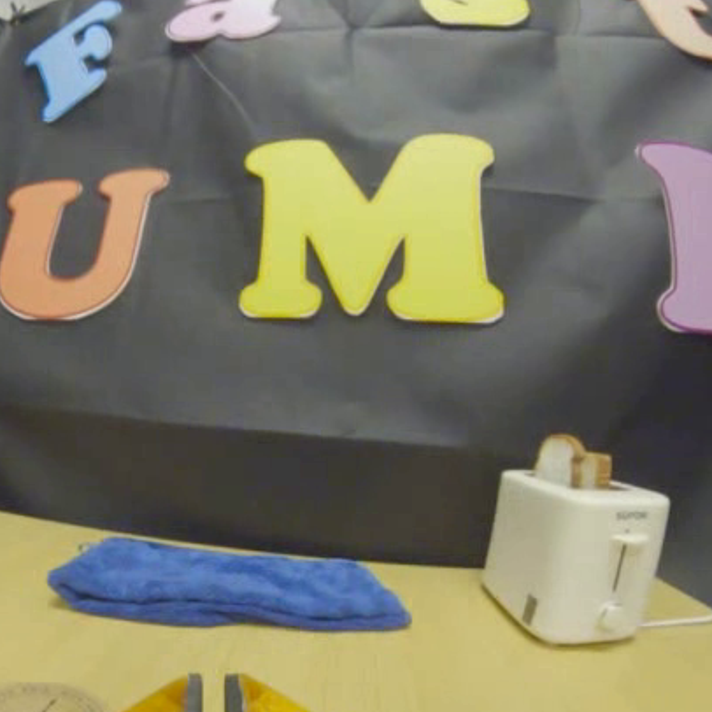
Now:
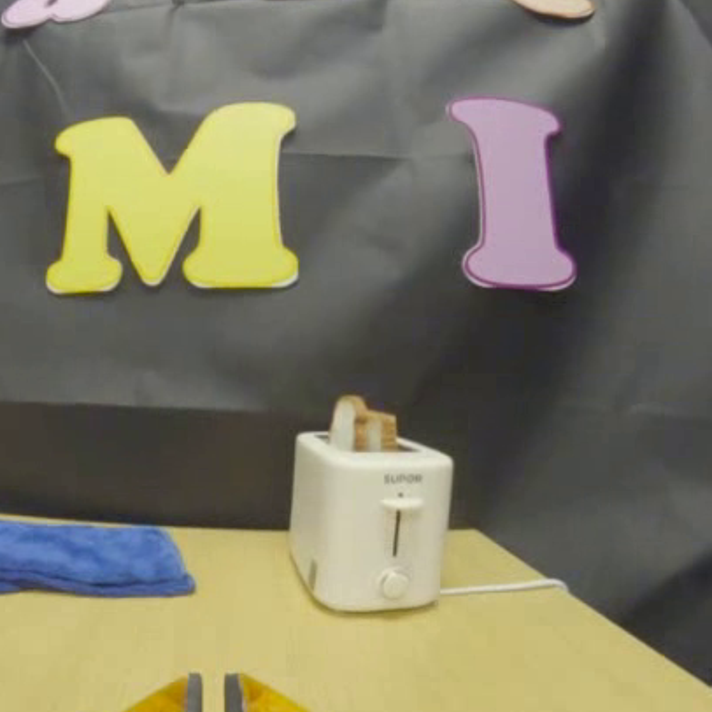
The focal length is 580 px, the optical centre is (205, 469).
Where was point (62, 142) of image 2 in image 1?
[252, 162]
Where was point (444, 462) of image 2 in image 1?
[662, 500]
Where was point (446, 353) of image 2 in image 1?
[639, 395]
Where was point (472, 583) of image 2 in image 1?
[665, 616]
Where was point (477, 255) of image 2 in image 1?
[670, 299]
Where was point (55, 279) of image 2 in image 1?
[249, 302]
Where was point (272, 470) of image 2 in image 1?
[469, 506]
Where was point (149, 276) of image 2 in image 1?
[351, 304]
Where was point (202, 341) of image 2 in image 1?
[404, 373]
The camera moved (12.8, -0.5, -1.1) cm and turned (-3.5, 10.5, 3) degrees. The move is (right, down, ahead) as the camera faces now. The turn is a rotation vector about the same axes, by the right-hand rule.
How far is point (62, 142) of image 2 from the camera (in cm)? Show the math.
Same point in image 1: (252, 162)
Lens distortion: too large to triangulate
Depth by eye ≈ 76.5 cm
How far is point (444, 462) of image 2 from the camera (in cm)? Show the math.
Same point in image 1: (662, 500)
Lens distortion: too large to triangulate
Depth by eye ≈ 49.5 cm
